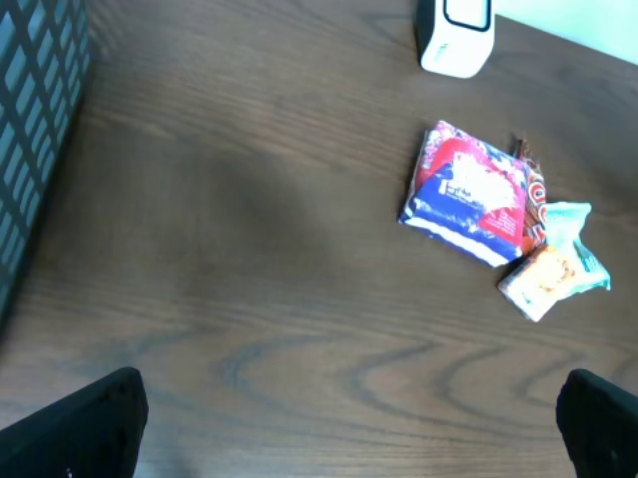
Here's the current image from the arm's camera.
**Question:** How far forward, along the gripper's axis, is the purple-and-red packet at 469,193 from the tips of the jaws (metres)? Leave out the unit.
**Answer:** 0.356

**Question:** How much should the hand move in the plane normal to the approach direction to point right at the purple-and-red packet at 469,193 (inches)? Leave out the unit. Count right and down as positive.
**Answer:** [4.9, 3.3]

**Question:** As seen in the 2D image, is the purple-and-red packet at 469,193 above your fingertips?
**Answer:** yes

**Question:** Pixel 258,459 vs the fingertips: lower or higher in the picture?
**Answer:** lower

